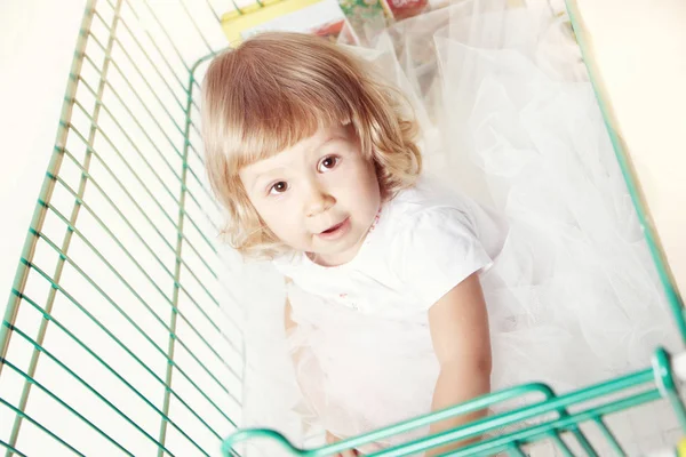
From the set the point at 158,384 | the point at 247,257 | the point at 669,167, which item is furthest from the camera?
the point at 158,384

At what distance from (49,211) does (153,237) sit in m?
0.22

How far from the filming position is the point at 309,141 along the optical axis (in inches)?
34.1

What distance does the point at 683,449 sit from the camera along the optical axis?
471 mm

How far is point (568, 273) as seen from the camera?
1.01 m

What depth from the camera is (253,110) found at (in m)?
0.88

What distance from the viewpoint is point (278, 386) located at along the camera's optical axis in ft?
4.03

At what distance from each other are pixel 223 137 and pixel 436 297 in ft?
1.08

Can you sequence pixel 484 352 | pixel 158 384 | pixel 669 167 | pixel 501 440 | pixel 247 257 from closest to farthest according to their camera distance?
1. pixel 501 440
2. pixel 669 167
3. pixel 484 352
4. pixel 247 257
5. pixel 158 384

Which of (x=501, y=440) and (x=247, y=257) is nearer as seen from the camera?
(x=501, y=440)

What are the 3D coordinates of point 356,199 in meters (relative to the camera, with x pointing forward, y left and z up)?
(0.91, -0.02, 0.04)

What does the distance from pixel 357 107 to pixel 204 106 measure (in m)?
0.20

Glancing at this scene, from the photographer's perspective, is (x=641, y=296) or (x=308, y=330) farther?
(x=308, y=330)

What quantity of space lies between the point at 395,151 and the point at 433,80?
1.40 ft

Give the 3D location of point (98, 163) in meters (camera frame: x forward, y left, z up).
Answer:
(1.73, 0.56, 0.15)

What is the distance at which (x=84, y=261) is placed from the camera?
1549 millimetres

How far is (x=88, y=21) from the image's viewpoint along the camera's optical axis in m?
1.14

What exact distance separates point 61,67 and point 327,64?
931 millimetres

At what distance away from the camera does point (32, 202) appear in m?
1.49

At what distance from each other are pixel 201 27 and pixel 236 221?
2.67ft

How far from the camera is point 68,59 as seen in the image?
164 cm

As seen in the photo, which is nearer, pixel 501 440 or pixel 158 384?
pixel 501 440

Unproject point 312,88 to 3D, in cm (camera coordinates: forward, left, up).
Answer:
(89, 4, 17)
